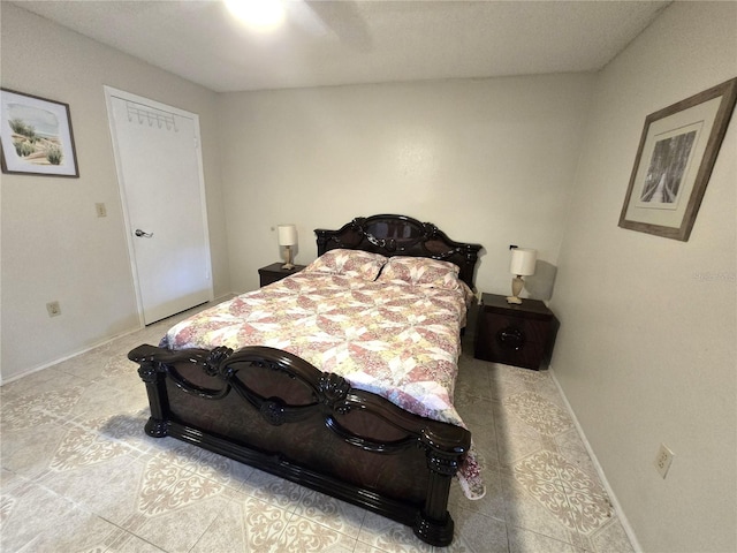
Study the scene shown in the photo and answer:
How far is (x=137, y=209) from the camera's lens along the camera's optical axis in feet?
9.18

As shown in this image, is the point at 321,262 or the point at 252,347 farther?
the point at 321,262

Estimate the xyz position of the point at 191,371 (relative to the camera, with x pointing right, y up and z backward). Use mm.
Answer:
(-895, -481, -1562)

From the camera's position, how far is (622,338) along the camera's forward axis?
158 cm

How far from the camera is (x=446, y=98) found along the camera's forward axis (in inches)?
109

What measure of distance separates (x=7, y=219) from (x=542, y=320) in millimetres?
3842

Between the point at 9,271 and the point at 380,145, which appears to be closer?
the point at 9,271

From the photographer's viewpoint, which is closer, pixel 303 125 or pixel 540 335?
pixel 540 335

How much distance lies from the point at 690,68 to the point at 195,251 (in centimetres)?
400

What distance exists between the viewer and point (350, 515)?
1.34 meters

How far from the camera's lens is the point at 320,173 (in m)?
3.29

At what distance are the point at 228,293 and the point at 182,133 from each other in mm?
1892

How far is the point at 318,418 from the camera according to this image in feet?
4.43

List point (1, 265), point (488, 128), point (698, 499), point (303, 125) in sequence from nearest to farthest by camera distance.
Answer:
1. point (698, 499)
2. point (1, 265)
3. point (488, 128)
4. point (303, 125)

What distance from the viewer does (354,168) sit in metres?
3.17

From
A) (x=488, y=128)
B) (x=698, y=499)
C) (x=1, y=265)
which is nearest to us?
(x=698, y=499)

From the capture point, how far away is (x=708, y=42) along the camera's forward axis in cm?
127

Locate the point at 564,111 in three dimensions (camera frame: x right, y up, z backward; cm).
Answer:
(162, 137, -255)

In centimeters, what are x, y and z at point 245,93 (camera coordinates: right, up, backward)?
(-133, 198, -335)

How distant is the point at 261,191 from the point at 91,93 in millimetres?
1554

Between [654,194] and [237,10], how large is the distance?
2496 millimetres

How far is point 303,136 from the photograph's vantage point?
325cm

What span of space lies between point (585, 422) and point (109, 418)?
2.84 meters
